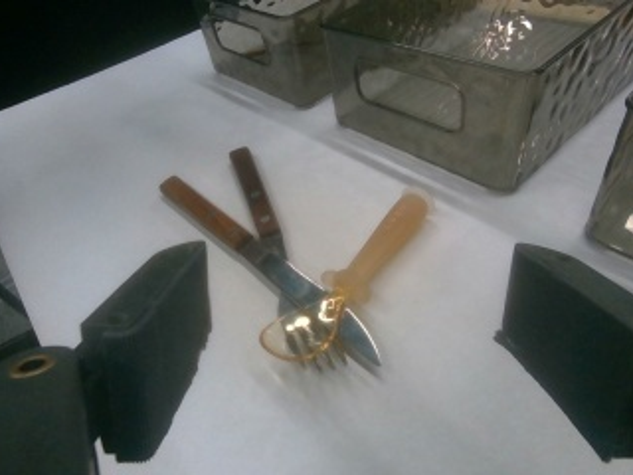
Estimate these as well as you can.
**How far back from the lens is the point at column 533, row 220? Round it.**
9 in.

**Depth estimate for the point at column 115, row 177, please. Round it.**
13 in.

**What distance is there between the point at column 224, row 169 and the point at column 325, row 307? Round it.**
6 in.

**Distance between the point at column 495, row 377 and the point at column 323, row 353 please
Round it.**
3 in.

